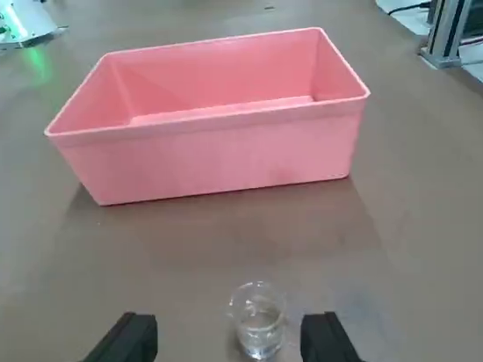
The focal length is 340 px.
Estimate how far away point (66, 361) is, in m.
0.27
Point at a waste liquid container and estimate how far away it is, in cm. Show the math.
Pixel: (205, 122)
Edge pixels: (46, 135), (368, 98)
Apparent size = sqrt((368 - 46)^2 + (135 - 98)^2) = 324 px
Physical size ≈ 30.8 cm
Depth = focal length * physical size / apparent size = 340 * 30.8 / 324 = 32.3 cm
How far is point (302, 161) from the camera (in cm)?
36.9
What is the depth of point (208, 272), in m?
0.32
